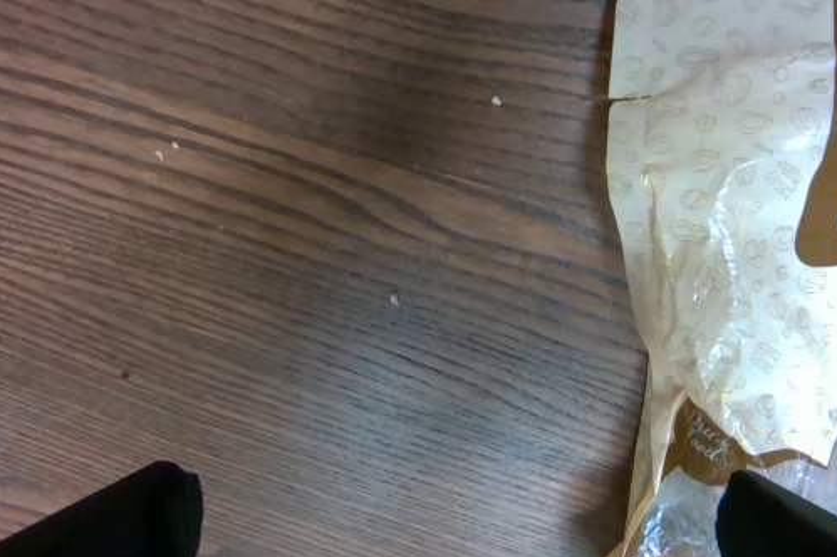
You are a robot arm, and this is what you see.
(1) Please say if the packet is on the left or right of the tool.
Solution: Right
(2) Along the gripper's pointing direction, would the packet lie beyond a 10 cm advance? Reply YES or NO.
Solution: NO
